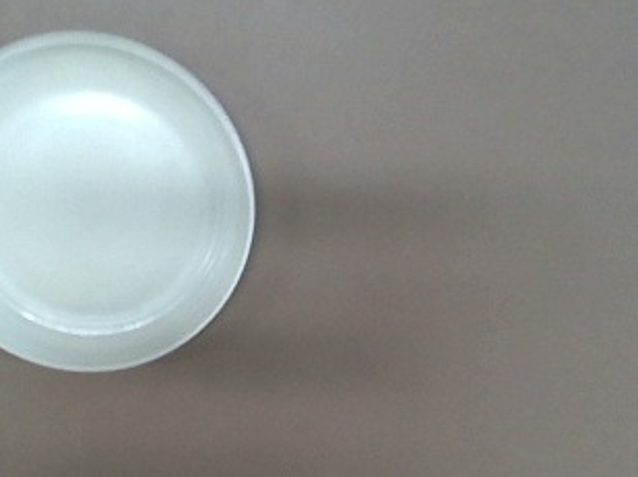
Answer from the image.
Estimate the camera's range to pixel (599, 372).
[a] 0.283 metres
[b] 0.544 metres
b
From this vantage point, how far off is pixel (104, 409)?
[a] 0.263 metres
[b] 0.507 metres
b
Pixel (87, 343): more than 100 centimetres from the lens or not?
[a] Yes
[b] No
b
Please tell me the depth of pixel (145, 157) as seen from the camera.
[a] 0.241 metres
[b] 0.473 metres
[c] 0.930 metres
b
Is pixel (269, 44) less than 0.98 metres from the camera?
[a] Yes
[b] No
a
